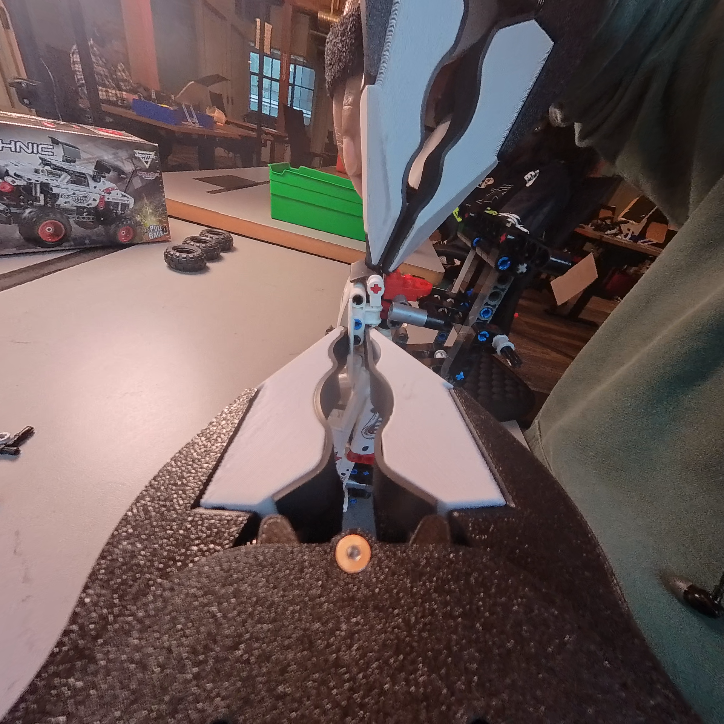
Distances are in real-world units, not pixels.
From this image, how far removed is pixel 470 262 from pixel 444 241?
0.803 m

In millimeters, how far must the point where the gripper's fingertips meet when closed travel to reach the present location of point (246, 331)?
259

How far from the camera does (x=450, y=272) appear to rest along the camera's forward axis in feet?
2.571

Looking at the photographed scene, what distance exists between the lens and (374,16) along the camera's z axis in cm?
10.0

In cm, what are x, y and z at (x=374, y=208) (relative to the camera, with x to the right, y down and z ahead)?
(0.5, -6.5, 13.0)

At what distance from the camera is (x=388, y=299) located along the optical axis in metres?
0.147

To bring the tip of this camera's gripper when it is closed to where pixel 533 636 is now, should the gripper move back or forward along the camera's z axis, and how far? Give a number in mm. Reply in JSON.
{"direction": "back", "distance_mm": 109}

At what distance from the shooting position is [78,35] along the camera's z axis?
0.481m

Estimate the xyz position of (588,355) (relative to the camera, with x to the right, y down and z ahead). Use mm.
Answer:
(212, -7, 284)

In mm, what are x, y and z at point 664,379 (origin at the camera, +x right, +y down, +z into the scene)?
(208, 12, 209)

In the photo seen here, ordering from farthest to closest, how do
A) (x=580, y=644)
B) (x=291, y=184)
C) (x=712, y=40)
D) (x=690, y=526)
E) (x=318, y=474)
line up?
(x=291, y=184) → (x=712, y=40) → (x=690, y=526) → (x=318, y=474) → (x=580, y=644)

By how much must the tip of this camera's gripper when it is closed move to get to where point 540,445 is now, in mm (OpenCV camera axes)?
(179, 99, 152)

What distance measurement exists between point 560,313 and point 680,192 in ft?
11.463

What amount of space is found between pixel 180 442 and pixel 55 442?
2.99 inches

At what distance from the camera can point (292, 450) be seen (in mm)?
76

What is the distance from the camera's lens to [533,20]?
0.363ft

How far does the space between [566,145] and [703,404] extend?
0.994 meters

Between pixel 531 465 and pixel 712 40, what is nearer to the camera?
pixel 531 465

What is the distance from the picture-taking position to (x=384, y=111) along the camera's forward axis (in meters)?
0.112

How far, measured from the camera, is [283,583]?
4.8cm

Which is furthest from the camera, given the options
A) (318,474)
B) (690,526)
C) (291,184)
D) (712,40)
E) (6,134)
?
(291,184)

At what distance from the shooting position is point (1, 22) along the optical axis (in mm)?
2880

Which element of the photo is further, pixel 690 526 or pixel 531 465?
pixel 690 526

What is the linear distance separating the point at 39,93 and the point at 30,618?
2.348ft

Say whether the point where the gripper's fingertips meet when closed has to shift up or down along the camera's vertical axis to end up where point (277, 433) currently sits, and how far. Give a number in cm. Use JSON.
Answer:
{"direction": "down", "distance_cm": 3.3}

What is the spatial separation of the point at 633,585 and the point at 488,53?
0.287 m

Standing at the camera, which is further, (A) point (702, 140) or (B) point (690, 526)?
(A) point (702, 140)
